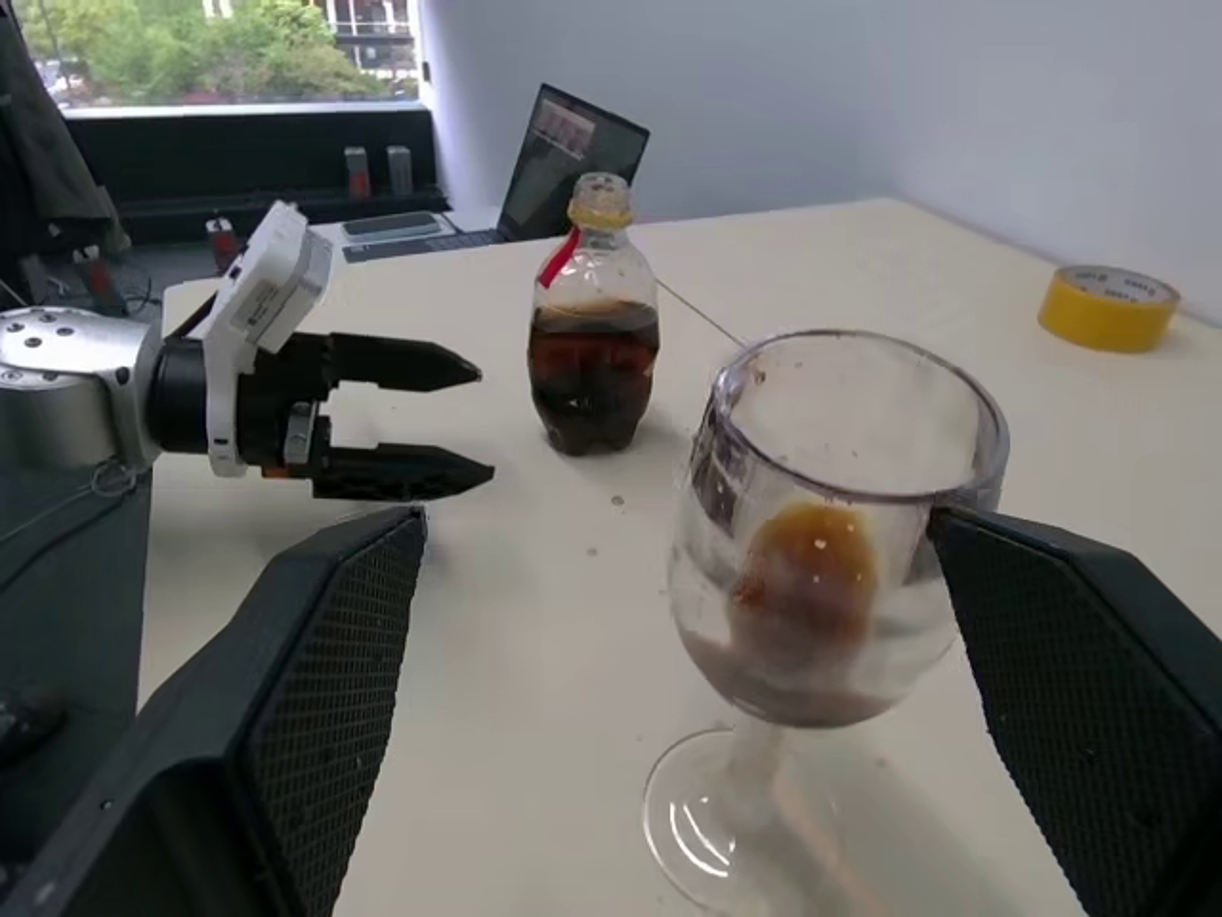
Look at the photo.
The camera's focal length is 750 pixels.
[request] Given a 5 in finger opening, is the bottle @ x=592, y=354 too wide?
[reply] nope
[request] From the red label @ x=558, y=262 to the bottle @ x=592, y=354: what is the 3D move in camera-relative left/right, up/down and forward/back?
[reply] right: 0.7 in, down: 1.7 in, forward: 0.4 in
